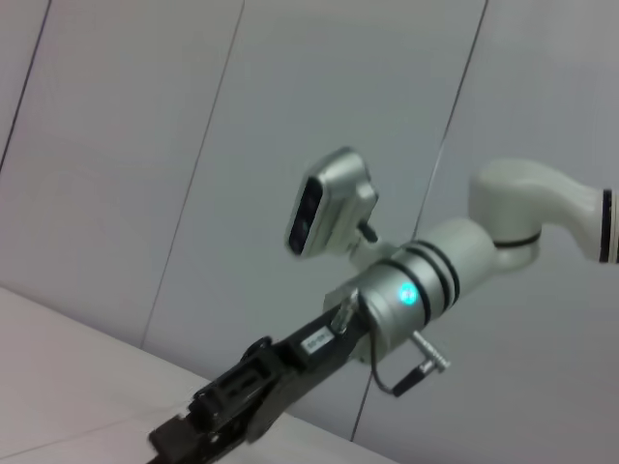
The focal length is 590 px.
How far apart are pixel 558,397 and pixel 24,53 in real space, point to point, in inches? Measured in 3D, the distance from pixel 558,397 to pixel 24,53 is 40.5 inches.
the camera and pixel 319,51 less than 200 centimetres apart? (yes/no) Yes
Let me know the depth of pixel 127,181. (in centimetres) In this image, the depth of pixel 127,181 is roughly 100.6 centimetres.
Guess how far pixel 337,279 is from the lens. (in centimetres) From where the picture was taken, pixel 337,279 is about 88.6 centimetres away.
